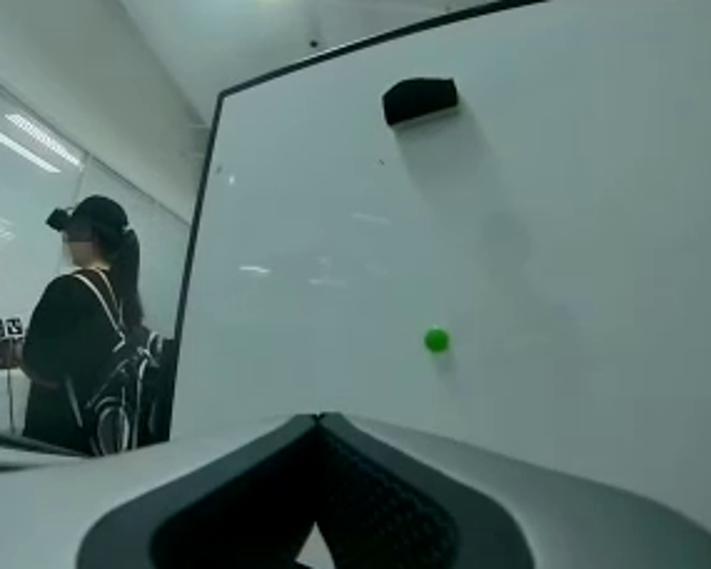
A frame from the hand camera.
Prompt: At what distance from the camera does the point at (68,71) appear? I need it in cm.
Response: About 206.3 cm.

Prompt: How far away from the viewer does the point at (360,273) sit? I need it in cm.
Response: About 55.6 cm.

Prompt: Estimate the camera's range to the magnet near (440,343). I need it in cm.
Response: About 48.7 cm.

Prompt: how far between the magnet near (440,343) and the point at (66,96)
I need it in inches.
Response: About 124.7 in.

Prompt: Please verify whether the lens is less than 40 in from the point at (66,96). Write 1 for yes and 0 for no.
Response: 0

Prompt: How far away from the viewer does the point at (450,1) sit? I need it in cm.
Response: About 205.5 cm.

